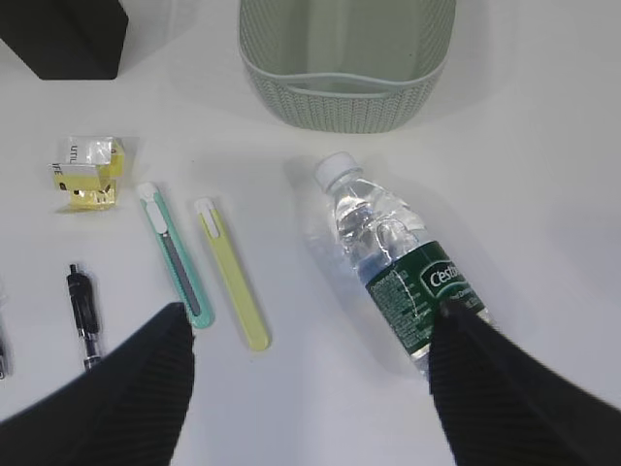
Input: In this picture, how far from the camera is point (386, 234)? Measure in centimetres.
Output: About 32.3cm
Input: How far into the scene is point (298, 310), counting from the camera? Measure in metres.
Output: About 0.360m
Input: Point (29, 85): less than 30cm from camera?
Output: Nope
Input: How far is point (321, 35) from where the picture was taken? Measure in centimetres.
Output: About 44.3cm
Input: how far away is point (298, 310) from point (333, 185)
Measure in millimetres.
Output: About 98mm
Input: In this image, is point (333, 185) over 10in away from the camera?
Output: Yep
